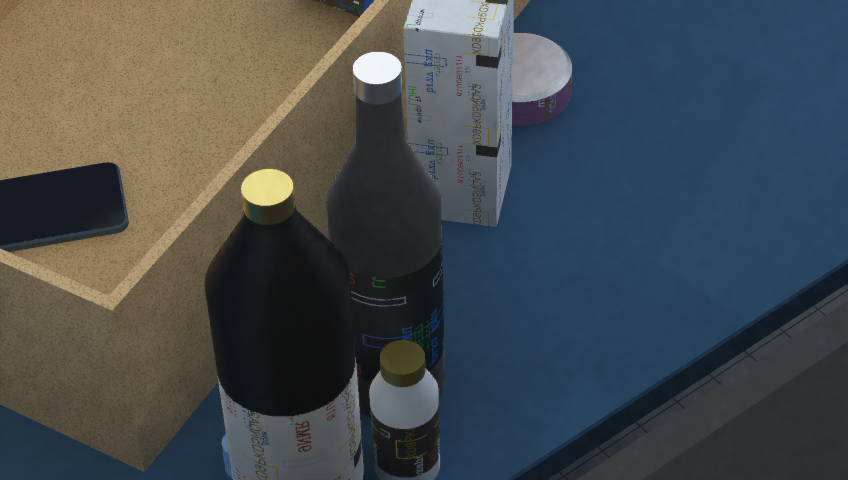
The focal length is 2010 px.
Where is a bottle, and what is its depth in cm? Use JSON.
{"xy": [284, 342], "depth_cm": 118.9}
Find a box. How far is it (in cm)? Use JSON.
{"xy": [462, 101], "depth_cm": 147.4}
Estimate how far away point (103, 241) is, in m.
1.558
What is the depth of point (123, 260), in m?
1.543
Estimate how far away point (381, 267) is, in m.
1.317
